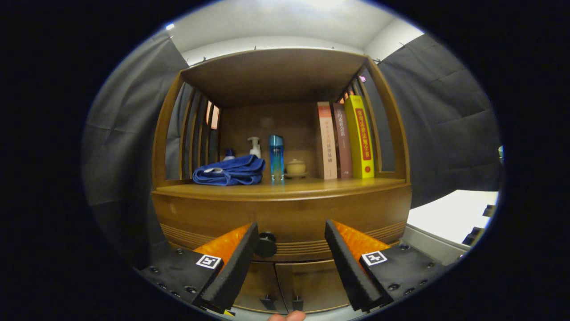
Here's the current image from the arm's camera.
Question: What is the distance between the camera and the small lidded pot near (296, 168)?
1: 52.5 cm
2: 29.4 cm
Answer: 1

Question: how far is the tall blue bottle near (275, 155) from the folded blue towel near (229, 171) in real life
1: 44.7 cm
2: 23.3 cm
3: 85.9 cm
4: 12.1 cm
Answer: 2

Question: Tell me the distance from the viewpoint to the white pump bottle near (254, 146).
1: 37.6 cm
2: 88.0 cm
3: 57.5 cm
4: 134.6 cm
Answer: 3

